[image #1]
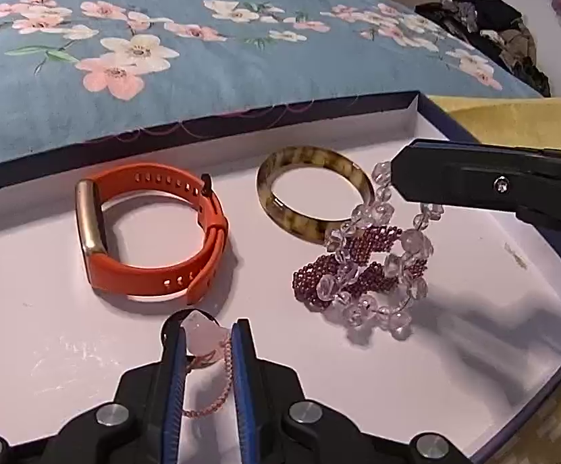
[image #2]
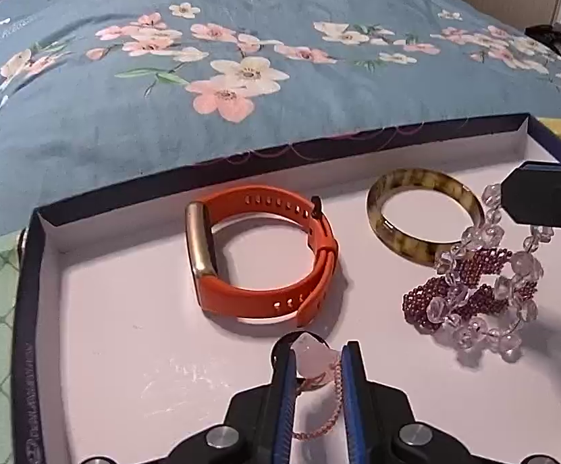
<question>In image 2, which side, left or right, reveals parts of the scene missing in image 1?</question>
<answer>Left.</answer>
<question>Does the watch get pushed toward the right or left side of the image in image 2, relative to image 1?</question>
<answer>Right.</answer>
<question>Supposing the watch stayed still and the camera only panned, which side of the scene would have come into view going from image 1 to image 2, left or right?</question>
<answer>Left.</answer>
